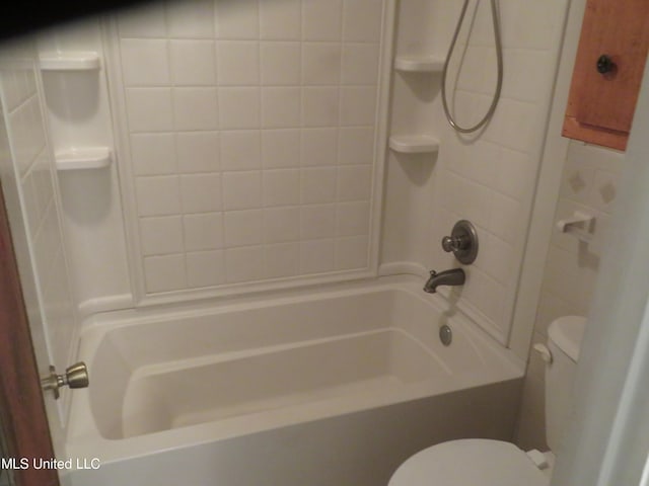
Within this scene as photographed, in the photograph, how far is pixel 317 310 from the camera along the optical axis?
6.93 feet

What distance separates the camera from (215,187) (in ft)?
6.14

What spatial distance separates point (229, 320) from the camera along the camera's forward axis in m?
2.01

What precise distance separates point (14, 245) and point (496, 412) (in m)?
1.45

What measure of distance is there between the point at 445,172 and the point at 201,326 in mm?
1095

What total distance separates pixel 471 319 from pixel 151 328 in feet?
3.83

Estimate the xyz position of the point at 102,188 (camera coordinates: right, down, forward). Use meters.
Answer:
(-0.76, -0.18, 1.78)

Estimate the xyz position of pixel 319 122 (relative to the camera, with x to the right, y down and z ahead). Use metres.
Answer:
(-0.02, -0.45, 1.93)

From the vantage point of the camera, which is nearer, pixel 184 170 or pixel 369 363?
pixel 184 170

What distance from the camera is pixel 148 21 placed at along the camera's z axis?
1625 millimetres

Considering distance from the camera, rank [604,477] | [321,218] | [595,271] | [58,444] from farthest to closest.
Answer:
[321,218] → [595,271] → [58,444] → [604,477]

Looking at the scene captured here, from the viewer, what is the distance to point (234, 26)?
67.8 inches

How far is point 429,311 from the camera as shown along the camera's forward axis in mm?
2064

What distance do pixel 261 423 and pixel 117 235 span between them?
89cm

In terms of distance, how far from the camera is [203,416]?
1959 mm

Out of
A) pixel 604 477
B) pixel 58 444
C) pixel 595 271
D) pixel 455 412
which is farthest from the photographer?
pixel 455 412

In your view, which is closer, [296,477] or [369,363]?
[296,477]

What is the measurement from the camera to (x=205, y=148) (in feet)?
5.96

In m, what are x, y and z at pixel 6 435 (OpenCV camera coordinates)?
(-0.47, 0.29, 0.77)

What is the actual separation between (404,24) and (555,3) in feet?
2.06

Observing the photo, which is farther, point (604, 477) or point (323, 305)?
point (323, 305)

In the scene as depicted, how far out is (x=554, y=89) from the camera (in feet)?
4.62

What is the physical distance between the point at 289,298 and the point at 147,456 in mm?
899
